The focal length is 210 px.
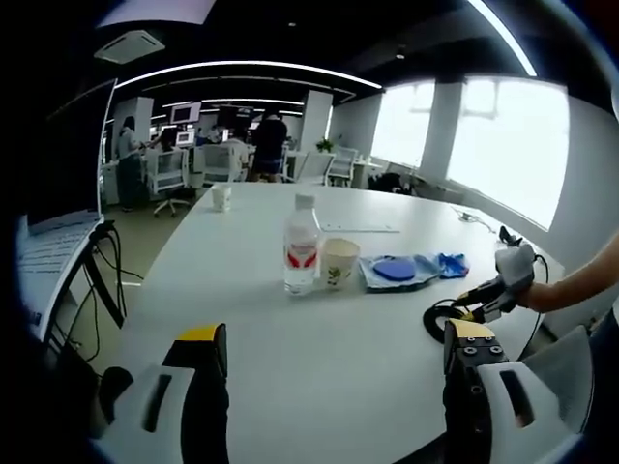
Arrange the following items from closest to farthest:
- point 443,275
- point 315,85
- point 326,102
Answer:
point 443,275, point 315,85, point 326,102

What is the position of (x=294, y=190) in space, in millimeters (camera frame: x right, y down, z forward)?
(-169, -229, 981)

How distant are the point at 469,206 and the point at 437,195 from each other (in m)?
0.472

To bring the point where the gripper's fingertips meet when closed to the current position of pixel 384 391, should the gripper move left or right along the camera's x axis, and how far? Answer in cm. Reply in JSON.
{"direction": "right", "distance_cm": 7.4}

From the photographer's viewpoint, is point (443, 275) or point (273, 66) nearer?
point (443, 275)

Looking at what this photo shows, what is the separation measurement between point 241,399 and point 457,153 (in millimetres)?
3277

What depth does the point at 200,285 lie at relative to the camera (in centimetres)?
31.6

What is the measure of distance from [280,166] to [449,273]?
2.529 m

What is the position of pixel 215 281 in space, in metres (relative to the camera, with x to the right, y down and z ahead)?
(-0.214, 0.083, 0.336)

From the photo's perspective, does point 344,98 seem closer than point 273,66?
No

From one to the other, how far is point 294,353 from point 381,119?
16.189 feet

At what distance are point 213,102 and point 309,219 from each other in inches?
250.64

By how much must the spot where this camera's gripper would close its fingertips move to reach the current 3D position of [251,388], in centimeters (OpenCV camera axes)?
(-9.0, 13.0, 5.8)

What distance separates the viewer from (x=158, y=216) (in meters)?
2.032

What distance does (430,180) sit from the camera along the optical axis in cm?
280.2

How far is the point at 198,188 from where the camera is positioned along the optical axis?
279.5cm

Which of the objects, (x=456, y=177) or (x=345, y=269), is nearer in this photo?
(x=345, y=269)

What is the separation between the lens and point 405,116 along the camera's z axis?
131.88 inches

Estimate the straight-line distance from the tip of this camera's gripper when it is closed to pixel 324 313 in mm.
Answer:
213

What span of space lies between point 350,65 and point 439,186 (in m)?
3.251

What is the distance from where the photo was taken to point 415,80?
2.883 metres

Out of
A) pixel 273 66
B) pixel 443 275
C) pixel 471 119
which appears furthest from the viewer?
pixel 273 66

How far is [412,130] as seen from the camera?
10.651 ft

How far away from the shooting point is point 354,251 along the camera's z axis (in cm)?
37.2

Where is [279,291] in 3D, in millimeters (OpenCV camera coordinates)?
(-90, 98, 353)

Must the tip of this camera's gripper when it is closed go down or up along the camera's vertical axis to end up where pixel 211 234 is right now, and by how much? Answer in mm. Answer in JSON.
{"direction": "up", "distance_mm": 59}

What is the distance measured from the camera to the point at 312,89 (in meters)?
4.626
